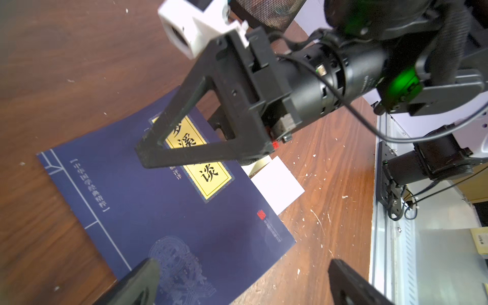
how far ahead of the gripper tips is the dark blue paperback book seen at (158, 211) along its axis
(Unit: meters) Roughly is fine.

0.06 meters

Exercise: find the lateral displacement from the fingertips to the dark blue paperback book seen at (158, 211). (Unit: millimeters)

left by 79 millimeters

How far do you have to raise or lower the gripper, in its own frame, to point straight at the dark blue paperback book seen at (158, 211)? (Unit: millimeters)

down by 20 millimeters

